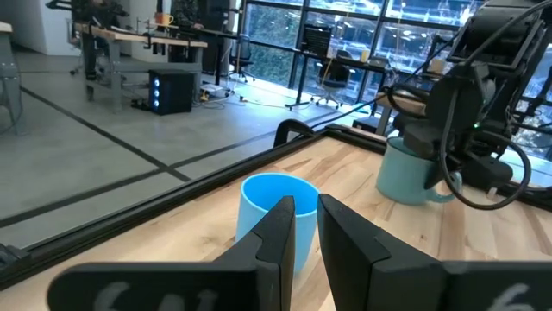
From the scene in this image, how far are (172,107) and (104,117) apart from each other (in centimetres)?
72.9

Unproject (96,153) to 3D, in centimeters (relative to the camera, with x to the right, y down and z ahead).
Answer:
(-146.3, -4.1, 222.0)

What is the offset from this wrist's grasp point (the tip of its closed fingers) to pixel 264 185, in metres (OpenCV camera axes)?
(-0.027, 0.012, 0.213)

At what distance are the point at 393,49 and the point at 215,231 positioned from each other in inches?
173.32

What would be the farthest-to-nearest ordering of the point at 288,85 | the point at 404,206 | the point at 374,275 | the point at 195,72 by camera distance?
the point at 288,85
the point at 195,72
the point at 404,206
the point at 374,275

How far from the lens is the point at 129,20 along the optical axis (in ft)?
10.356

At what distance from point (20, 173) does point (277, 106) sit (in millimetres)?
3361

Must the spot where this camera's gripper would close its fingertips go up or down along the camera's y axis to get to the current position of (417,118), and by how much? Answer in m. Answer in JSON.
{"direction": "up", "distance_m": 0.086}

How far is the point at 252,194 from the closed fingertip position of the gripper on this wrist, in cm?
20.8

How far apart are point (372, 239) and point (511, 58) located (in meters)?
0.408

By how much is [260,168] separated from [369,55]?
13.150ft

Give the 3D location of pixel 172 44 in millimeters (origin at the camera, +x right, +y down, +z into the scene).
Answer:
(-1219, -1309, 3196)

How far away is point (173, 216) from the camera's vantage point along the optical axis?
368 millimetres

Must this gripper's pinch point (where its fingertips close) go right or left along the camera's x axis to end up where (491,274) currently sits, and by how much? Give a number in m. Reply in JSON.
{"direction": "right", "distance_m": 0.017}

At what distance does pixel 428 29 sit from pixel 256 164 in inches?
168.20

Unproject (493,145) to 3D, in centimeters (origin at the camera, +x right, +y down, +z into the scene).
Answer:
(46.5, -2.8, 59.8)

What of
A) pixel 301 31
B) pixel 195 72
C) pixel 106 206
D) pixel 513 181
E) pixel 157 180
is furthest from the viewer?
pixel 301 31

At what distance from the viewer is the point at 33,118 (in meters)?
2.589

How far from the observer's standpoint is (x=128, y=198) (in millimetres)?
1762

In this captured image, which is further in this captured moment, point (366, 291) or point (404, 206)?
point (404, 206)

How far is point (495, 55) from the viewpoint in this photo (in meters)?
0.351

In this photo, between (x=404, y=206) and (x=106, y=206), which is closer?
(x=404, y=206)

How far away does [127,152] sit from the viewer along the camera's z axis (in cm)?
230.9

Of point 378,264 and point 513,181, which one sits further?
point 513,181

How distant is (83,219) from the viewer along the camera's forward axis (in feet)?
4.969

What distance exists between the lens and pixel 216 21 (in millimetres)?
3874

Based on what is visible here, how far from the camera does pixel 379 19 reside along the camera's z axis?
4004mm
